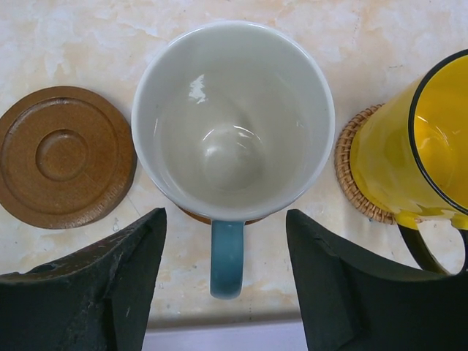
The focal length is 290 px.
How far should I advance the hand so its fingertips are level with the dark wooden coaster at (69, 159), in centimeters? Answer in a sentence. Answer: The remaining forward travel before the fingers are even with the dark wooden coaster at (69, 159) is 7.0 cm.
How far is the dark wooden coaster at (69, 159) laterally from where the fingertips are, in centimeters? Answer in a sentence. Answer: Taken left-right from the claw, the dark wooden coaster at (69, 159) is located 12.1 cm left.
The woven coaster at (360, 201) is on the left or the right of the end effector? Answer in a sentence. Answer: Relative to the gripper, the woven coaster at (360, 201) is on the right.
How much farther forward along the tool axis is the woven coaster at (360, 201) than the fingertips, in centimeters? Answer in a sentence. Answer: Only counting the approach direction, the woven coaster at (360, 201) is forward of the fingertip plane by 4.5 cm.
